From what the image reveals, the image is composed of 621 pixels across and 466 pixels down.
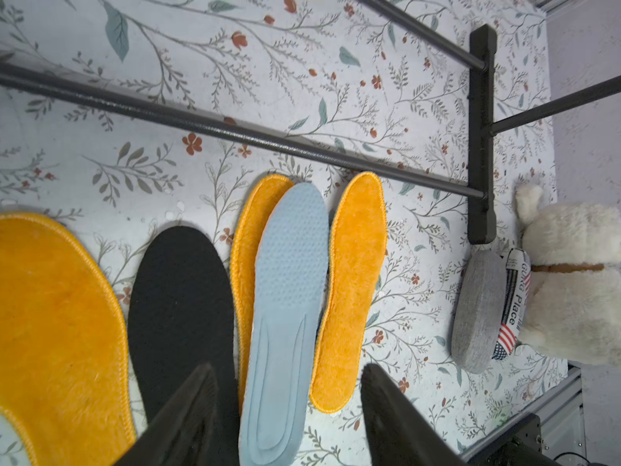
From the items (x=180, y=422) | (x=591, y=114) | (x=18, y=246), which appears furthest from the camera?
(x=591, y=114)

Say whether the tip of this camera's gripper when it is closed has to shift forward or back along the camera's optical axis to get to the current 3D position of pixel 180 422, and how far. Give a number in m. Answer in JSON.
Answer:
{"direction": "back", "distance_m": 0.035}

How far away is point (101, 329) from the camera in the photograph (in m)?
0.17

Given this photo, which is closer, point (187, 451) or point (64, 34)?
point (187, 451)

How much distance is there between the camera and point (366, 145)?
0.994 feet

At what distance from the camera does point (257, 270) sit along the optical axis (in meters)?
0.22

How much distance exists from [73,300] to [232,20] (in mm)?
248

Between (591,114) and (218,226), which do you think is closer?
(218,226)

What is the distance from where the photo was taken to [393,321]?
12.42 inches

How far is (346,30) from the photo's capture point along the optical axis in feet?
0.96

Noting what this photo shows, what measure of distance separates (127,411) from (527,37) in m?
0.76

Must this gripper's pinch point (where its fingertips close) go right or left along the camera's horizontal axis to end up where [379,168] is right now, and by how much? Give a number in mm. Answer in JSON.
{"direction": "right", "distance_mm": 80}

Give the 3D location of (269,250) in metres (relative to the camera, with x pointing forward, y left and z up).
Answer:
(0.226, 0.037, -0.014)

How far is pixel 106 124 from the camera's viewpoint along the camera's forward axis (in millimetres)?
182

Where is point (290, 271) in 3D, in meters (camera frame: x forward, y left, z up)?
(0.244, 0.020, -0.034)

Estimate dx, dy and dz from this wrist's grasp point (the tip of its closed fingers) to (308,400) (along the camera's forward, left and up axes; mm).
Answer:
(150, -3, -98)

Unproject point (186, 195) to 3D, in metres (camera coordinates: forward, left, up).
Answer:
(0.208, 0.103, 0.029)

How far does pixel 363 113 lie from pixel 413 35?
0.460 feet

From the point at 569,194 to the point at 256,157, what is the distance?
0.72 meters

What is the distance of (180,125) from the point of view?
19.8cm

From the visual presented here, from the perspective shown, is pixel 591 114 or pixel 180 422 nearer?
pixel 180 422

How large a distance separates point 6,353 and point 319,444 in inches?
10.29

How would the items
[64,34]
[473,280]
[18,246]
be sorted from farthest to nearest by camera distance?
[473,280] → [64,34] → [18,246]

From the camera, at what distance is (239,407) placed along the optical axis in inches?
8.59

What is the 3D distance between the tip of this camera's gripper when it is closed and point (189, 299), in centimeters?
13.9

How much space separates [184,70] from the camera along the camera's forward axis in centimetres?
21.0

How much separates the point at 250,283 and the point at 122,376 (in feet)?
0.35
